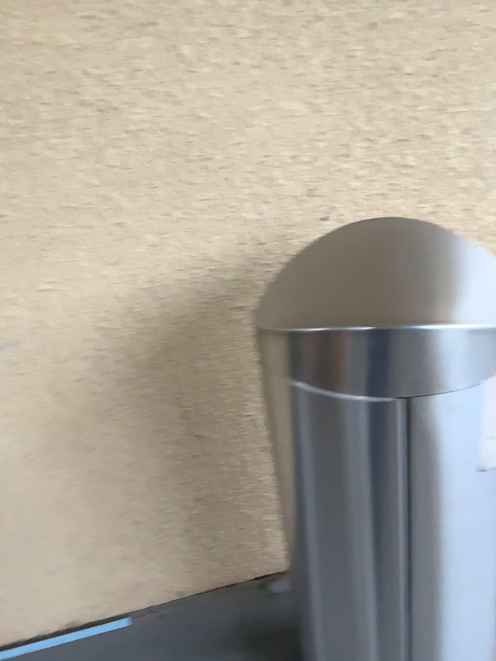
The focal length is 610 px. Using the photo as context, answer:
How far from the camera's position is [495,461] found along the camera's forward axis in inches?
34.4

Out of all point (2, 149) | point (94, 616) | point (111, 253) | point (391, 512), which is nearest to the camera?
point (391, 512)

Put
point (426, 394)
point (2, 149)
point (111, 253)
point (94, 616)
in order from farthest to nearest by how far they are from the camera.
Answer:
point (94, 616) > point (111, 253) > point (2, 149) > point (426, 394)

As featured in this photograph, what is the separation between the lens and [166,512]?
1.55 meters

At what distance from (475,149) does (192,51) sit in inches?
23.9

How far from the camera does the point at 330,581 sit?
961 millimetres

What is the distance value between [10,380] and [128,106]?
0.62m

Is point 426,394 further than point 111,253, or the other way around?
point 111,253

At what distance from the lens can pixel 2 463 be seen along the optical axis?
1.39 meters

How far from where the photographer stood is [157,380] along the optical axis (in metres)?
1.37

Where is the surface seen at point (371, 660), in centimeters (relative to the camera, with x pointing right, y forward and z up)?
(21, 102, -55)

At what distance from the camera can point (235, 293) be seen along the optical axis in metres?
1.32

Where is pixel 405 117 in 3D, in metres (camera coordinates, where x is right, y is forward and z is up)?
(0.31, 1.21, 0.42)

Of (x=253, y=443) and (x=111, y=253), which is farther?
(x=253, y=443)

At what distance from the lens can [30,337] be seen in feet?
4.15

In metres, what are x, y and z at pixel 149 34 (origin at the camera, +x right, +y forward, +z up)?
(-0.17, 1.06, 0.51)

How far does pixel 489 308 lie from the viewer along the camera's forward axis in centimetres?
79

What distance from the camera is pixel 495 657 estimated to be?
4.26 ft

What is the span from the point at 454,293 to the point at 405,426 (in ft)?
0.60

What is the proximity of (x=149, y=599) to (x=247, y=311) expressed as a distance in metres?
0.88

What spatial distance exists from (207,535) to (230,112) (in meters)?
1.06

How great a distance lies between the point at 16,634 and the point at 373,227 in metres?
1.42

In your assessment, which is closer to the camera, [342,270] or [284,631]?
[342,270]
